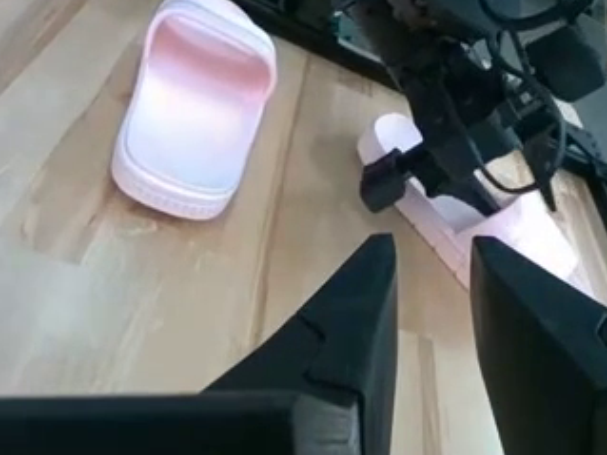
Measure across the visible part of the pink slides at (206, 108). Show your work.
Actual size ≈ 8.6 cm
Edges: (134, 85), (257, 125)
Size in the image = √((257 - 134)² + (125 - 85)²) = 129 px
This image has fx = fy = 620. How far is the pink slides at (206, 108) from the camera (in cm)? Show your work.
Distance from the camera = focal length × actual size / size in the image = 620 × 8.6 / 129 = 41.3 cm
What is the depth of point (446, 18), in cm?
34.3
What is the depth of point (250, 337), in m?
0.343
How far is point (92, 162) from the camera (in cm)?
37.8
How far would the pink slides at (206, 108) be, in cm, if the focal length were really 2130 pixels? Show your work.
Distance from the camera = focal length × actual size / size in the image = 2130 × 8.6 / 129 = 142.0 cm
